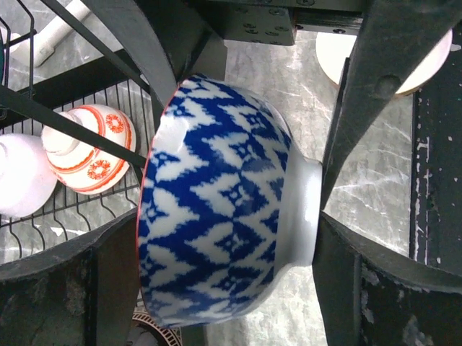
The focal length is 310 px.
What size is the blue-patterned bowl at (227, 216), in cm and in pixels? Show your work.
True size ≈ 8.7 cm
Opposite edges: (217, 321), (241, 89)
Size in the image = √((241 − 217)² + (321 − 89)²) = 233 px
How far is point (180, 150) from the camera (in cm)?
9.7
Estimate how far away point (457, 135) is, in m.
0.301
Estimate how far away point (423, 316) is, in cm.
5.3
